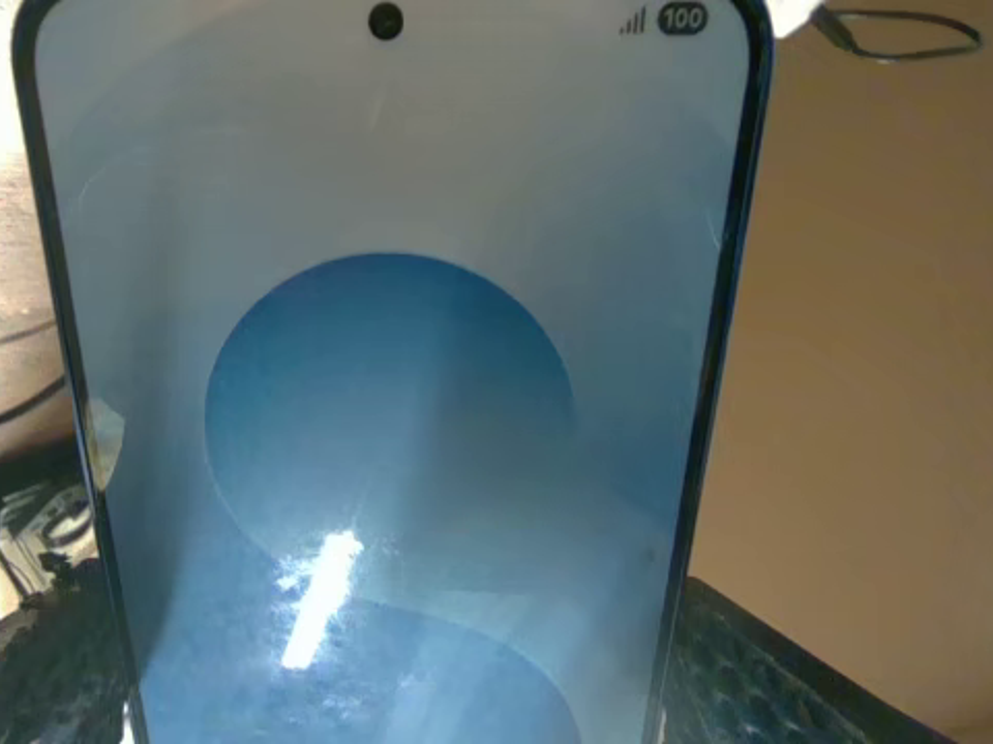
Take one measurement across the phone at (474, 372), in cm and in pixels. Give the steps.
True size ≈ 7.8 cm
Edges: (69, 372), (718, 372)
Size in pixels = 718 - 69 = 649 px
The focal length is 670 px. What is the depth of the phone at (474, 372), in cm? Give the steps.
Distance from the camera = focal length × true size / size in pixels = 670 × 7.8 / 649 = 8.1 cm
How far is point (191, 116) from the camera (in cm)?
7.0
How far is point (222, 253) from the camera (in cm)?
7.5
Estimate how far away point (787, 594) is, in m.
0.805
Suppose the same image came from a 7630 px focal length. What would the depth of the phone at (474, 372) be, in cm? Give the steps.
Distance from the camera = focal length × true size / size in pixels = 7630 × 7.8 / 649 = 91.7 cm
